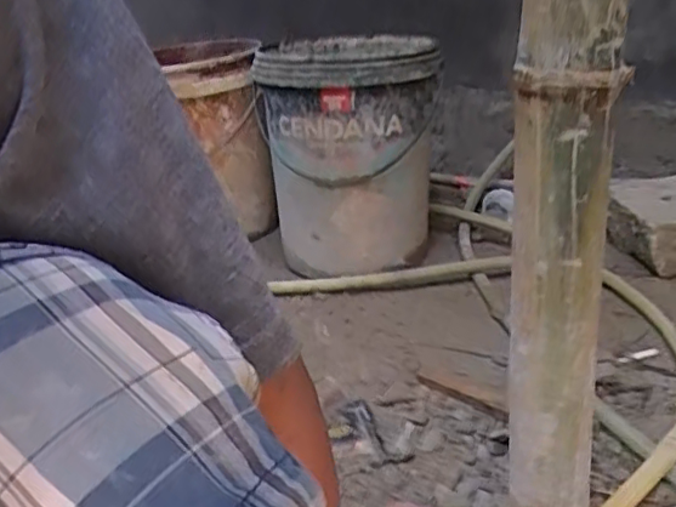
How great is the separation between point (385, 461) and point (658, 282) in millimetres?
544

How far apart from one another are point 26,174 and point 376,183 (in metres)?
0.815

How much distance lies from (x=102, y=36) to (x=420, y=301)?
884 mm

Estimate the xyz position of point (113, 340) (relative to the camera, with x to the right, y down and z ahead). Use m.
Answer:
(-0.057, 0.022, 0.174)

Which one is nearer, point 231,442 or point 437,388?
point 231,442

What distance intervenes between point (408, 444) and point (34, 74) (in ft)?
2.167

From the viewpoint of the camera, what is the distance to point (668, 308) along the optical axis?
0.999 metres

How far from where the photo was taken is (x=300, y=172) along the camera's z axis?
104.2 centimetres

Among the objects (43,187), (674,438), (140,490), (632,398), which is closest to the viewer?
(140,490)

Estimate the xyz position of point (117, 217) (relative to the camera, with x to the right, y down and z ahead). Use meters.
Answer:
(-0.069, -0.011, 0.215)

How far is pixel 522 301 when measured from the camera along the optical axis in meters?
0.543

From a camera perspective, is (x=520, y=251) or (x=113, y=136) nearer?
(x=113, y=136)

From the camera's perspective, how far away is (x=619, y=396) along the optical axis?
821 millimetres

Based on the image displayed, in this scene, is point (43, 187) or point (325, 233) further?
point (325, 233)

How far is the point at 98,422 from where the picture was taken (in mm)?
157

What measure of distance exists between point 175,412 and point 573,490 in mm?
525

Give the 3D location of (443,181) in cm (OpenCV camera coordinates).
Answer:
(20.8, -14.2, 136.2)

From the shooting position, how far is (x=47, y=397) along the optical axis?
15.5 cm

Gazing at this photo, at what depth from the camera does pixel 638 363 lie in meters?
0.864

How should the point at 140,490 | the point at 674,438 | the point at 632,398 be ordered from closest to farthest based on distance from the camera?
1. the point at 140,490
2. the point at 674,438
3. the point at 632,398

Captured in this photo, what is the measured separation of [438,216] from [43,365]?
3.708ft

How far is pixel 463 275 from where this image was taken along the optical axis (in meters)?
1.087

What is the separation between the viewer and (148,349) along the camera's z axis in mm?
179
